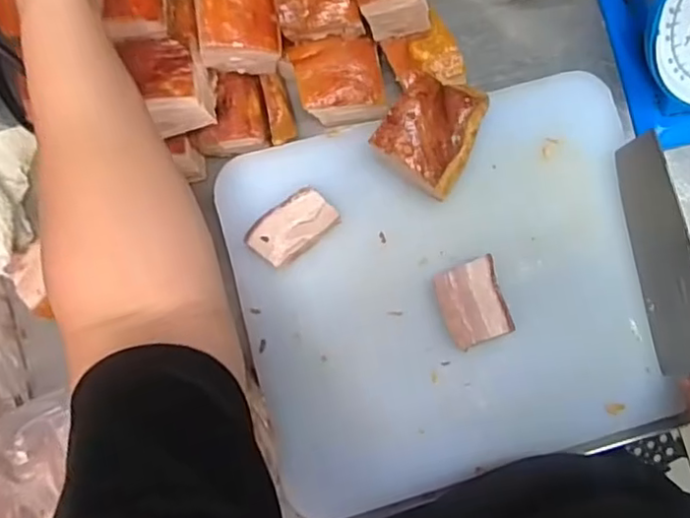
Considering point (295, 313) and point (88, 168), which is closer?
point (88, 168)

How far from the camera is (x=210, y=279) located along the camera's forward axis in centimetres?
42.9

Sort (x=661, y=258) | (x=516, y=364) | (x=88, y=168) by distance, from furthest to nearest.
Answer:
(x=516, y=364), (x=661, y=258), (x=88, y=168)

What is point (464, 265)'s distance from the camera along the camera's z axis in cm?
54.3

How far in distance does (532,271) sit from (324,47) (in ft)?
0.94

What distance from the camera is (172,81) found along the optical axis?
547 millimetres

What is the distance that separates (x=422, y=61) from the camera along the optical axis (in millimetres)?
573

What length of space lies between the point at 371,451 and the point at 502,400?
0.418 ft

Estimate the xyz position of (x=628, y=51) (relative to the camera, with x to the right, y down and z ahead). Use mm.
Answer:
(291, -215, 589)

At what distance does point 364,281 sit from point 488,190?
14.7 centimetres

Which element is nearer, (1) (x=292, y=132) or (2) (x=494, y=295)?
(2) (x=494, y=295)

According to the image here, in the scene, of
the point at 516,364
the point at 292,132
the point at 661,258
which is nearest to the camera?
the point at 661,258

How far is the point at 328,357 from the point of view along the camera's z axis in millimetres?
575

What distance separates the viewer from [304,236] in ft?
1.90

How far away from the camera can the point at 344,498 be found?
55.1cm

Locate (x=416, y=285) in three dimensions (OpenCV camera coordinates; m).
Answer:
(0.070, 0.025, 0.575)

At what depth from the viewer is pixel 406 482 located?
21.66 inches

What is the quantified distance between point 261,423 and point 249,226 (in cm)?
17.5

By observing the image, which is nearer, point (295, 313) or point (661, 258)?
point (661, 258)

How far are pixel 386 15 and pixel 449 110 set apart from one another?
111mm

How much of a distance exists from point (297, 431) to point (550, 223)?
302 millimetres

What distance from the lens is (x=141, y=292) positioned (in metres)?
0.40

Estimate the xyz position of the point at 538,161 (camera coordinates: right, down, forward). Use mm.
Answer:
(189, -96, 572)
